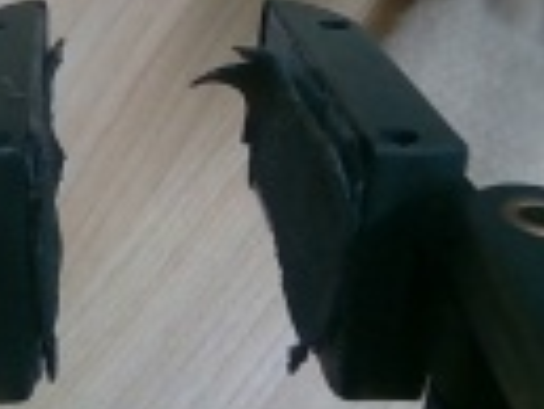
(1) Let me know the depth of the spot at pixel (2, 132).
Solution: roughly 80 millimeters
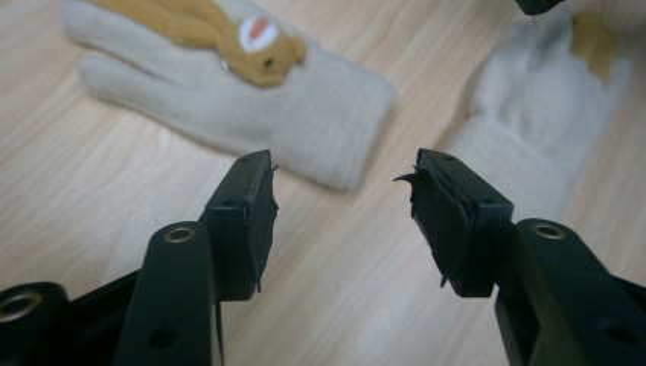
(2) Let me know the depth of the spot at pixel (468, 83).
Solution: roughly 228 millimeters
